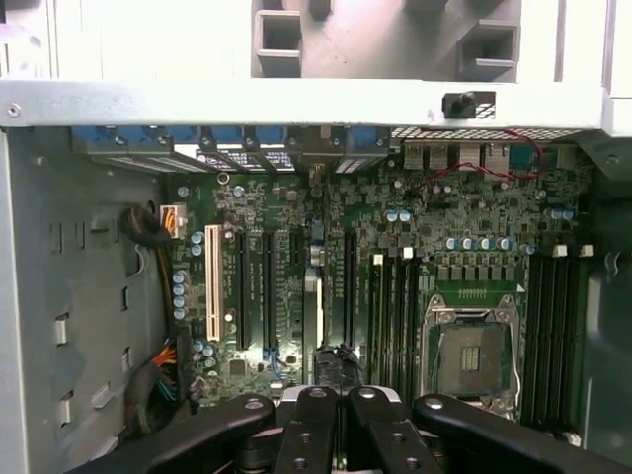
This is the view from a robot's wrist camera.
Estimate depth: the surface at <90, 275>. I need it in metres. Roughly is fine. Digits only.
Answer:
0.20
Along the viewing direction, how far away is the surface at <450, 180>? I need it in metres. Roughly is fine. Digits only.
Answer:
0.29
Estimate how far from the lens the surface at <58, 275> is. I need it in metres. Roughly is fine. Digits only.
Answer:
0.18
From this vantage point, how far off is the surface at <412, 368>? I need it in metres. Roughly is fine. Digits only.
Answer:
0.30
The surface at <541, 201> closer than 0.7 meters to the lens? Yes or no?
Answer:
Yes
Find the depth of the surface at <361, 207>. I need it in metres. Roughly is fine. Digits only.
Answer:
0.29
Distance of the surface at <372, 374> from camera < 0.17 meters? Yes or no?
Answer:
No
